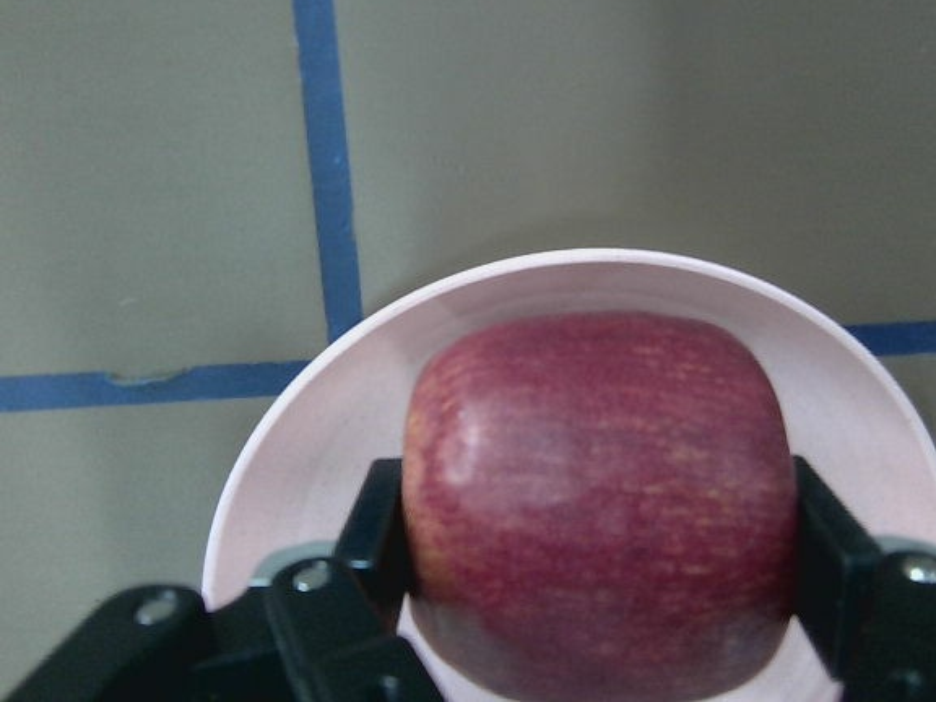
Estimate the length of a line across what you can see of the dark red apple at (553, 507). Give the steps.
Actual size ~ 6.6 cm
Edge pixels: (405, 507), (795, 507)
Apparent size = 795 - 405 = 390 px
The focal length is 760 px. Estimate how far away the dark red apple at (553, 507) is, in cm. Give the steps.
Distance from the camera = focal length * actual size / apparent size = 760 * 6.6 / 390 = 12.9 cm
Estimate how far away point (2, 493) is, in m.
0.21
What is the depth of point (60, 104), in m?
0.19
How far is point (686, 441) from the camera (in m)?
0.12
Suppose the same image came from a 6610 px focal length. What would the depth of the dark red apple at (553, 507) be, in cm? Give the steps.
Distance from the camera = focal length * actual size / apparent size = 6610 * 6.6 / 390 = 111.9 cm
